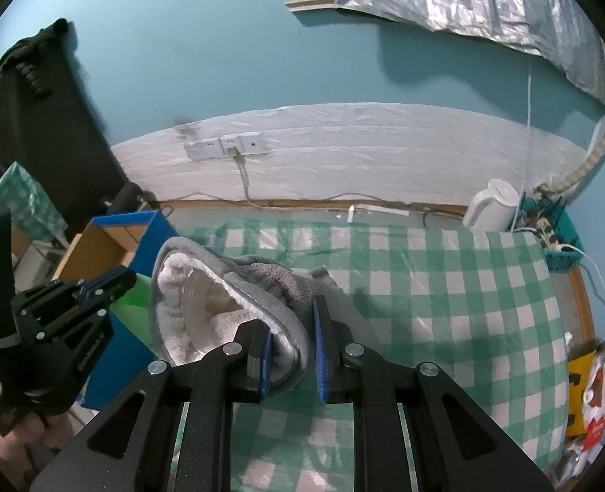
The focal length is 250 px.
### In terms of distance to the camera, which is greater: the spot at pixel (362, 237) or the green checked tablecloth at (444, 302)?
spot at pixel (362, 237)

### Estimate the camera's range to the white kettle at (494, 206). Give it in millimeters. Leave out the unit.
553

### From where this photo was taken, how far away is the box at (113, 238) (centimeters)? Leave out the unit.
41.6

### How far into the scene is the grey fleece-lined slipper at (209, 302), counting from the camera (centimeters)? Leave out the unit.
12.1

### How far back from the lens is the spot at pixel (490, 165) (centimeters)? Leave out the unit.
63.2

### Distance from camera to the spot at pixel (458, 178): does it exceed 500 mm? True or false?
True.

